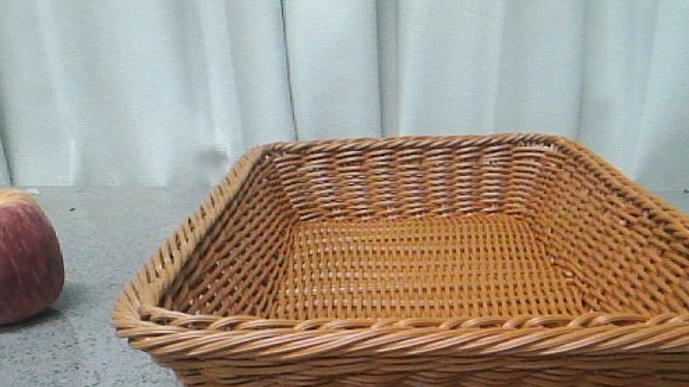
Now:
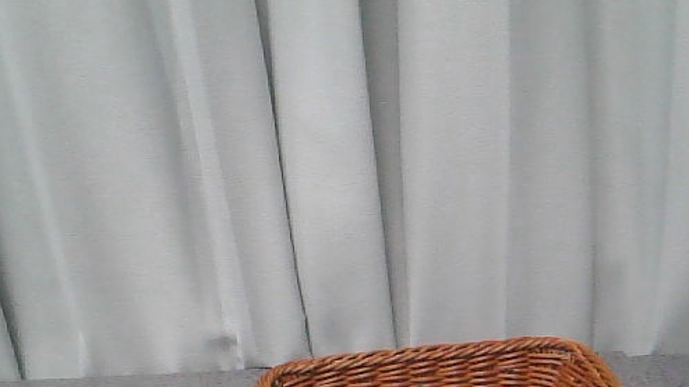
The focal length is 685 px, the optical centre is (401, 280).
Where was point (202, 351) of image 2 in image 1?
[192, 165]
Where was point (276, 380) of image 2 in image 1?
[266, 154]
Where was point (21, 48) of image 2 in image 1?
out of view
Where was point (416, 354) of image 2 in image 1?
[404, 141]
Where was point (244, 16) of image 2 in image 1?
out of view
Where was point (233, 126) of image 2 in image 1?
out of view
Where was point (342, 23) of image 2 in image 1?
out of view
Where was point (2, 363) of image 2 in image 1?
out of view
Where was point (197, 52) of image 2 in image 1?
out of view
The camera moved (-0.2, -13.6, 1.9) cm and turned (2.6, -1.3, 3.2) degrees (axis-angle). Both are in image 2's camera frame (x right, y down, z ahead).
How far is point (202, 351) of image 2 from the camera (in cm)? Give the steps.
In image 1: (192, 165)
Lens distortion: small
With the camera's turn undone = (192, 165) rotated by (-2.6, 1.3, -3.2) degrees = (205, 209)
Shift in y = 209 - 351 = -142 px
Pixels from centre = 209 - 280 = -71 px
Depth = (focal length × move down - pixels from centre × move ahead) / shift = (685 × (-13.6) - (-71) × 1.9) / (-142) = (-9316 - (-134.9)) / (-142) = -9181.1 / (-142) = 64.7 cm
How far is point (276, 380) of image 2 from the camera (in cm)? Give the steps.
In image 1: (266, 154)
Lens distortion: small
With the camera's turn undone = (266, 154) rotated by (-2.6, 1.3, -3.2) degrees = (277, 194)
Shift in y = 194 - 380 = -186 px
Pixels from centre = 194 - 280 = -86 px
Depth = (focal length × move down - pixels from centre × move ahead) / shift = (685 × (-13.6) - (-86) × 1.9) / (-186) = (-9316 - (-163.4)) / (-186) = -9152.6 / (-186) = 49.2 cm
